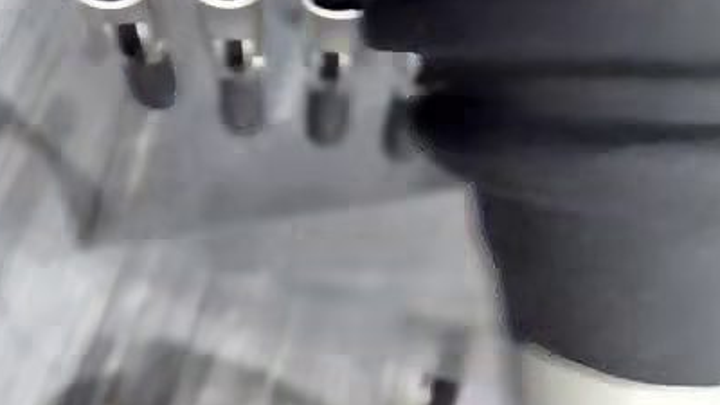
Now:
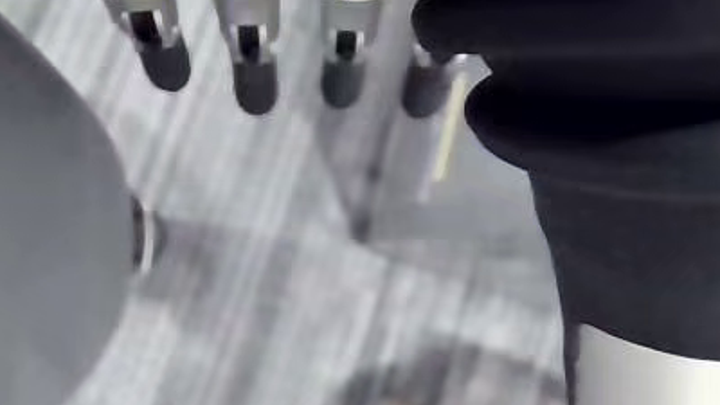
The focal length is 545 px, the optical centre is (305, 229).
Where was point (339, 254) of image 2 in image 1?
[62, 262]
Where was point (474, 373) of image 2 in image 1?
[206, 383]
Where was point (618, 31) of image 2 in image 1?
on the gripper
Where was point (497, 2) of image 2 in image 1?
on the gripper
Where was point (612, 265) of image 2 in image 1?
on the gripper
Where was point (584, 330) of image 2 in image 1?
on the gripper
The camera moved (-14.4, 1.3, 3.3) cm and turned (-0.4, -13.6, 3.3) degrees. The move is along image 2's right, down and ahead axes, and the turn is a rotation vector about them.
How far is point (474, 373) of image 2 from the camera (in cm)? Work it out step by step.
Match in image 1: (206, 383)
Lens distortion: small
Without the rotation = (206, 383) rotated by (0.4, 13.6, -3.3) degrees = (345, 379)
Disparity in x = 345 − 474 = -129 px
Pixels from centre = 345 − 305 = 40 px
Depth = (focal length × move right − pixels from centre × move ahead) ÷ disparity = (545 × (-14.4) − 40 × 3.3) ÷ (-129) = (-7848 − 132) ÷ (-129) = -7980 ÷ (-129) = 61.9 cm
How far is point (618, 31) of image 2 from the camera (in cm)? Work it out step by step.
Match in image 1: it moves with the camera, so can't triangulate
Estimated depth ≈ 5.0 cm
